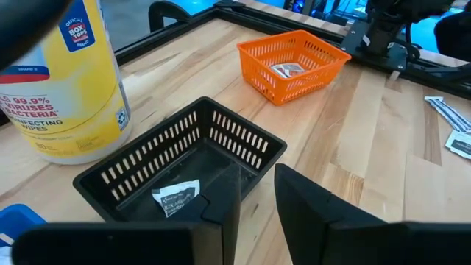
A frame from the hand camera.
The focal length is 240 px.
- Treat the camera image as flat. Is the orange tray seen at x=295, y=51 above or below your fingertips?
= above
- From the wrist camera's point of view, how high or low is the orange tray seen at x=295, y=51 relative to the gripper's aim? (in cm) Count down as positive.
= -5.0
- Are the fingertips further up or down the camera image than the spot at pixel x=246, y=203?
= up
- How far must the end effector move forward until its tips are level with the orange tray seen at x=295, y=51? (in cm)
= 38.9
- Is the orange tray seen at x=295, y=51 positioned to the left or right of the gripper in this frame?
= right
